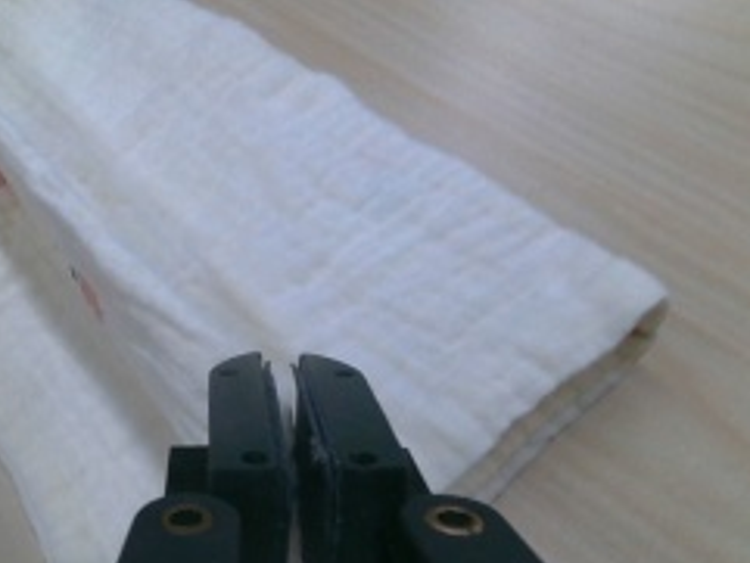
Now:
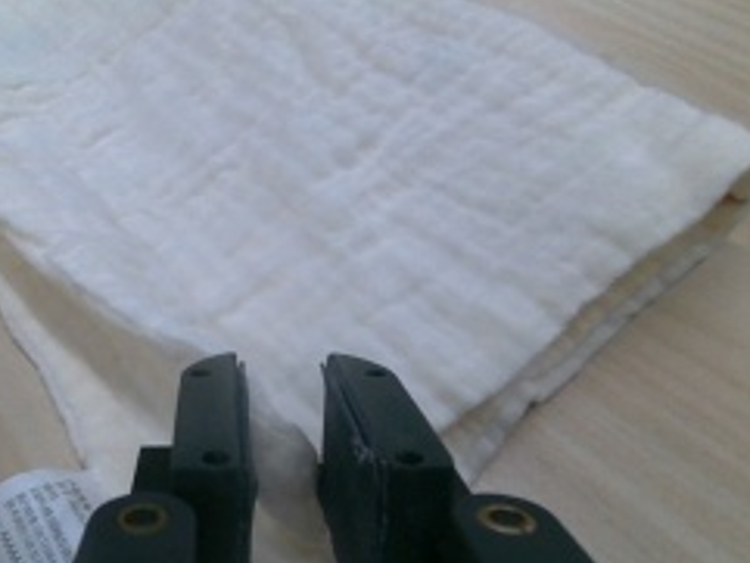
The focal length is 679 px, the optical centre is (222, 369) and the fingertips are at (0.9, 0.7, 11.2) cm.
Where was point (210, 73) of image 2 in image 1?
[178, 196]
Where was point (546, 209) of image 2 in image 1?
[480, 331]
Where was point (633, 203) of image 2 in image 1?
[556, 330]
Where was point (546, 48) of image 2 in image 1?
[479, 187]
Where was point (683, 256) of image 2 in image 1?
[596, 383]
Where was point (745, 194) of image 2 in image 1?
[649, 329]
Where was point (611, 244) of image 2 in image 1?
[538, 366]
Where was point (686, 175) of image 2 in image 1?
[600, 308]
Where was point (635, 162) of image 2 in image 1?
[557, 293]
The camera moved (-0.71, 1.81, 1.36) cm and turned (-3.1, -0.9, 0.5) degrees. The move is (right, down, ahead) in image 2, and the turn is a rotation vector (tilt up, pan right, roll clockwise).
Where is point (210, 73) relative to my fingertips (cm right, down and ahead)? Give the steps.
Same point in image 1: (178, 196)
Lens distortion: small
With the camera's turn undone = (178, 196) rotated by (3.1, 0.9, -0.5) degrees = (186, 157)
Parallax in y = 157 - 73 = 84 px
Pixels from centre = 157 - 369 = -212 px
Depth = (focal length × move down - pixels from centre × move ahead) / parallax = (679 × 1.81 - (-212) × 1.36) / 84 = (1228.99 - (-288.32)) / 84 = 1517.31 / 84 = 18.1 cm
Right of the camera = (x - centre x) × depth / focal length = (210 - 222) × 18.1 / 679 = -0.3 cm
Down from the camera = (y - centre y) × depth / focal length = (73 - 369) × 18.1 / 679 = -7.9 cm
From the fingertips = (right, down, depth) - fingertips = (-0.3, -7.9, 18.1) - (0.9, 0.7, 11.2) = (-1.2, -8.6, 6.9) cm
Would closing now pinch that exact spot? no
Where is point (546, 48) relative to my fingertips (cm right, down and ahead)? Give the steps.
Same point in image 1: (479, 187)
Lens distortion: small
With the camera's turn undone = (479, 187) rotated by (3.1, 0.9, -0.5) degrees = (494, 143)
Parallax in y = 143 - 48 = 95 px
Pixels from centre = 143 - 369 = -226 px
Depth = (focal length × move down - pixels from centre × move ahead) / parallax = (679 × 1.81 - (-226) × 1.36) / 95 = (1228.99 - (-307.36)) / 95 = 1536.35 / 95 = 16.2 cm
Right of the camera ≈ 7.8 cm
Down from the camera ≈ -7.8 cm
From the fingertips = (right, down, depth) - fingertips = (7.8, -7.8, 16.2) - (0.9, 0.7, 11.2) = (6.9, -8.5, 5.0) cm
Would closing now pinch that exact spot? no
